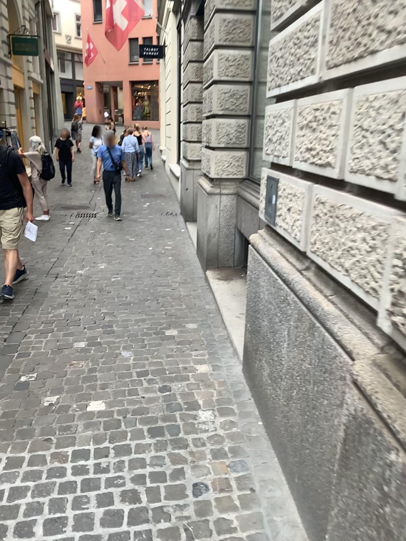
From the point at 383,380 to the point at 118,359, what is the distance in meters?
2.23

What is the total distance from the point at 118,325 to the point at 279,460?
1.87 metres

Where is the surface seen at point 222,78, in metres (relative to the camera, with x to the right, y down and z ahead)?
(0.20, -1.92, 4.64)

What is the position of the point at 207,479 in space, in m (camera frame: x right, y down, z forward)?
(0.02, 0.93, 1.95)

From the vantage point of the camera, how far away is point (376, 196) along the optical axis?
1255 millimetres

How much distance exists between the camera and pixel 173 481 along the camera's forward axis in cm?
194

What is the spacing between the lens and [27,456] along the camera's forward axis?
82.0 inches

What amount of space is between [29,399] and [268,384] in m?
1.36

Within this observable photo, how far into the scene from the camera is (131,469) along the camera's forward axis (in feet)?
6.61

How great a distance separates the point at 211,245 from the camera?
4910mm

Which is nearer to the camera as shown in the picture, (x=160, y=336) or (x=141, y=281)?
(x=160, y=336)

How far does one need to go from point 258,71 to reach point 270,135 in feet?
7.95

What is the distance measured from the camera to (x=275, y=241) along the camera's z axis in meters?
2.31

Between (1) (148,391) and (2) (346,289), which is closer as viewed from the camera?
(2) (346,289)

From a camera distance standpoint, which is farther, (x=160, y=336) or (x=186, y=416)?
(x=160, y=336)

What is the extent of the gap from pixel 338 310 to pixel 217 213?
11.2 ft

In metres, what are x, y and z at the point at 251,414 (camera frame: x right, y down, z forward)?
(0.26, 0.80, 2.40)

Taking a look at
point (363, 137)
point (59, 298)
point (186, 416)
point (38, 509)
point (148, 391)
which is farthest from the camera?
point (59, 298)

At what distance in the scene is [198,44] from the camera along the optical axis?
4.79 m

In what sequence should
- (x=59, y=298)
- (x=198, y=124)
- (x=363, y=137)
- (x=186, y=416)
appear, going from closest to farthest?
1. (x=363, y=137)
2. (x=186, y=416)
3. (x=59, y=298)
4. (x=198, y=124)

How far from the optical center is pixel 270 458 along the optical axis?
2.07 metres

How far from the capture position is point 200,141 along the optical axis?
4.85 metres

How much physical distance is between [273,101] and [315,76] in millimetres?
616
